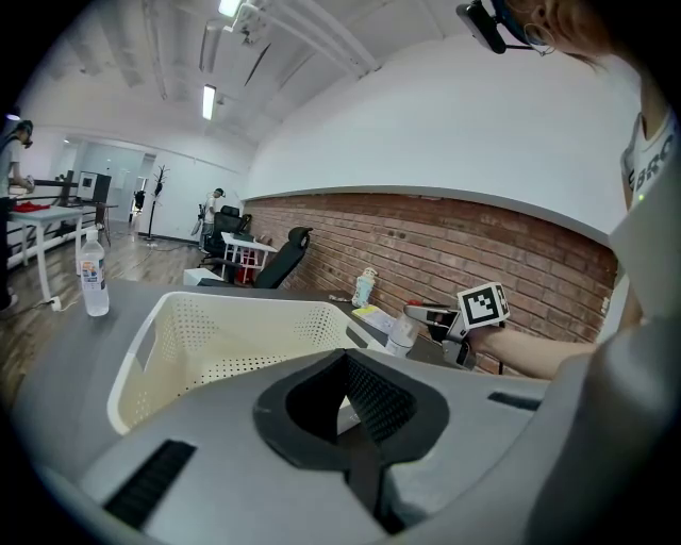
Tell me the distance between the camera and the spot at pixel [246, 166]. Use a full sentence.
=> The photo places the spot at pixel [246, 166] at a depth of 362.6 cm.
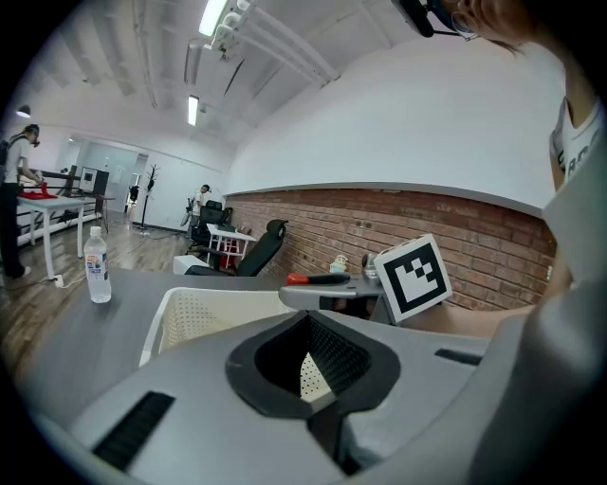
Tell me the distance between the camera and the basket wall @ [190, 316]. Use a full sentence.
=> The photo places the basket wall @ [190, 316] at a depth of 24.0 cm.
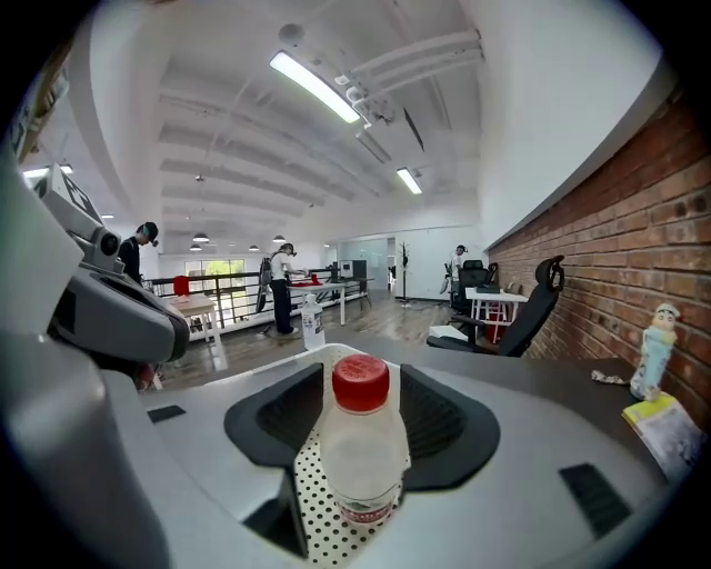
Tell me the distance between the camera and the spot at pixel [434, 265]. Use a full sentence.
=> The photo places the spot at pixel [434, 265] at a depth of 453.2 cm.
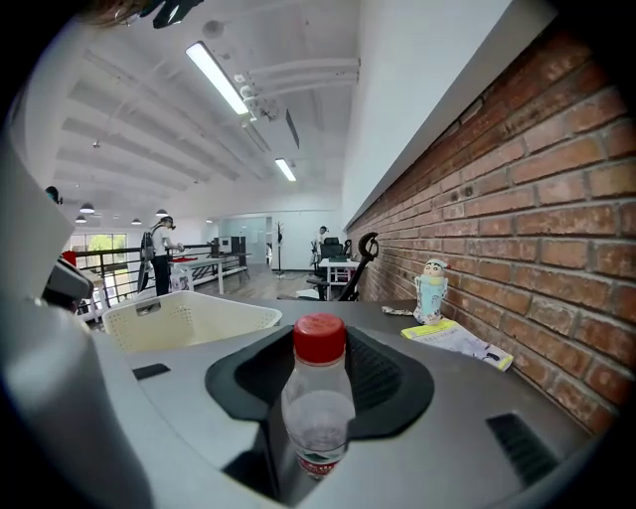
Tell me the distance between the camera and the spot at pixel [367, 228]. Use a full sentence.
=> The photo places the spot at pixel [367, 228] at a depth of 185.1 cm.
